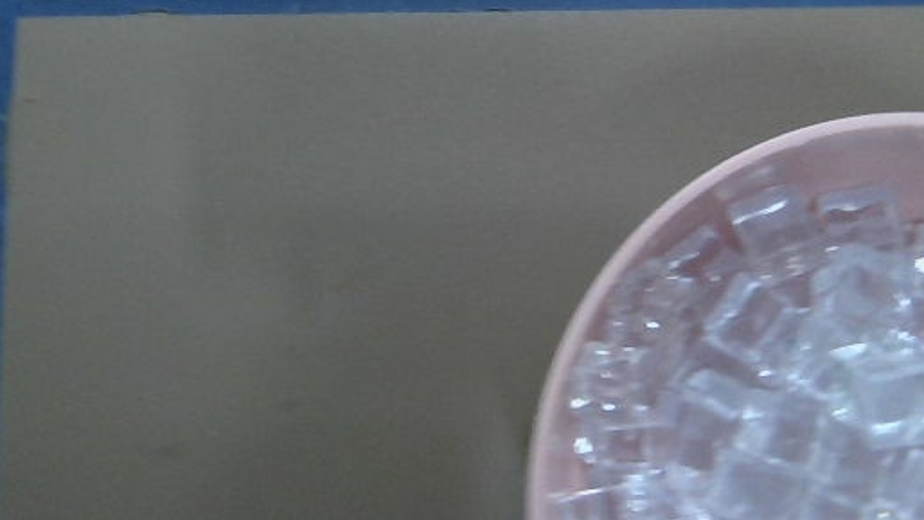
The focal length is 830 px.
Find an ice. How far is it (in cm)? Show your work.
Pixel: (860, 216)
Edges: (820, 217), (897, 217)
Size in pixels = 897 - 820 = 77 px
True size: about 2.5 cm
Distance from the camera = focal length * true size / size in pixels = 830 * 2.5 / 77 = 26.9 cm
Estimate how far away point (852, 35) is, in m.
0.321
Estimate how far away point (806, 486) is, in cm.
25.5
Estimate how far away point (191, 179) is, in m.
0.320
